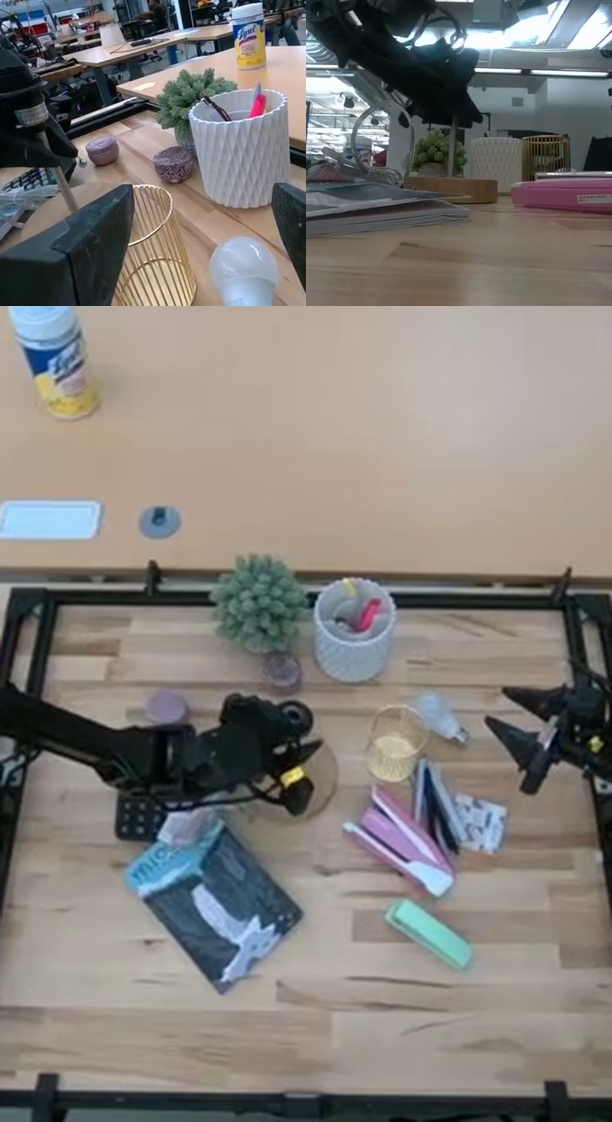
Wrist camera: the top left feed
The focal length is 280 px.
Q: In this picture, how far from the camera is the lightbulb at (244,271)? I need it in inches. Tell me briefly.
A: The lightbulb at (244,271) sits about 8 in away.
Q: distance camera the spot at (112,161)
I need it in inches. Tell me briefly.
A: The depth is 22 in.
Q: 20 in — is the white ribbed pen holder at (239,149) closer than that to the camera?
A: Yes
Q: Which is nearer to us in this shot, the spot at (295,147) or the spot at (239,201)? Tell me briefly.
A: The spot at (239,201), I think.
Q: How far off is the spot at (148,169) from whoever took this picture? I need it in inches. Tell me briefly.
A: About 19 in.
